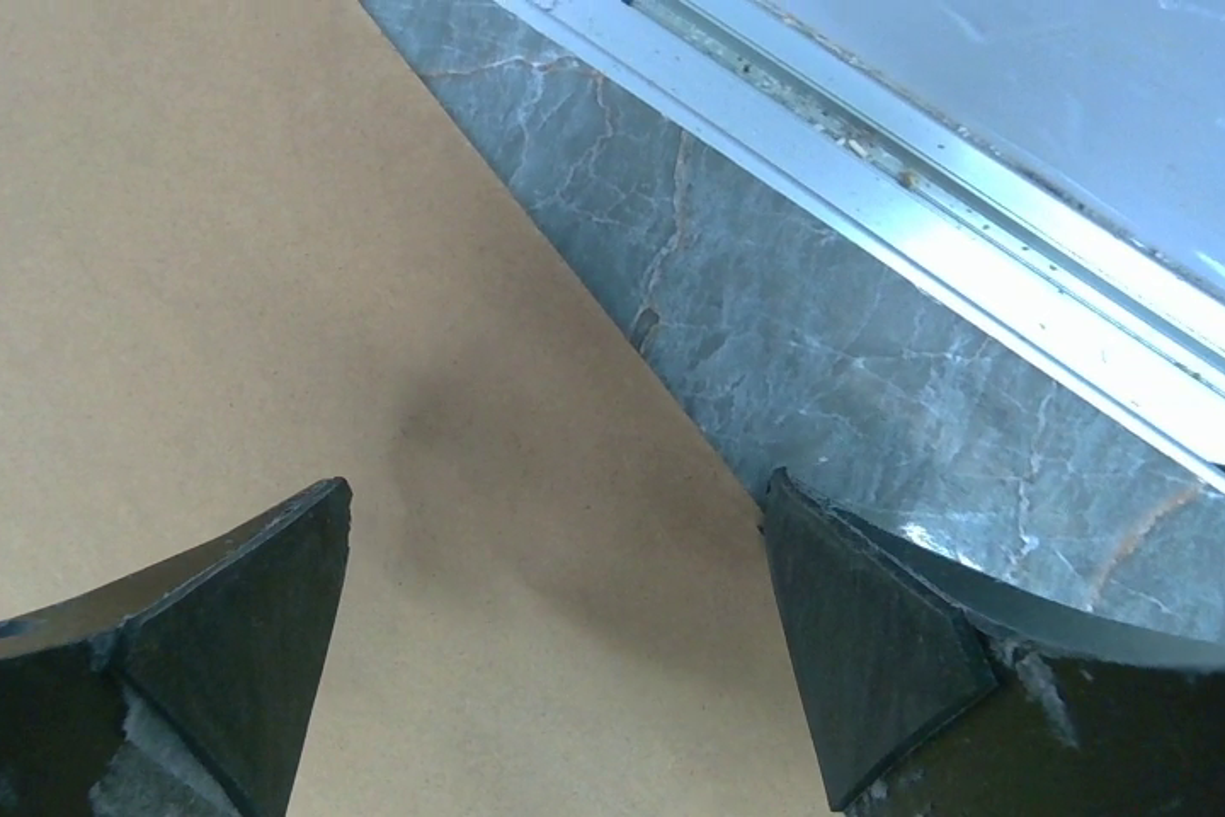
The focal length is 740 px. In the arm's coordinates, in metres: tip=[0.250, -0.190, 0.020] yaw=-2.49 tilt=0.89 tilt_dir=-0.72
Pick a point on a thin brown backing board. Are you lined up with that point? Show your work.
Thin brown backing board: pixel (213, 290)
Where the gripper would land if lowered straight down: (570, 486)
Gap right in the image ≈ -0.091 m
Gap up in the image ≈ 0.046 m
Image right, in the arm's axes = (cos(yaw), sin(yaw)) = (cos(-2.49), sin(-2.49)) = (-0.795, -0.606)
Image up, in the arm's axes = (-sin(yaw), cos(yaw)) = (0.606, -0.795)
Move = gap right × image right + gap up × image up = -0.091 × (-0.795, -0.606) + 0.046 × (0.606, -0.795) = (0.100, 0.019) m
Target = tip + move = (0.250, -0.190) + (0.100, 0.019) = (0.350, -0.171) m
Length of the move = √(0.100² + 0.019²) = 0.102 m
Lined up (within 0.02 m)? 0.102 ≥ 0.02, so no
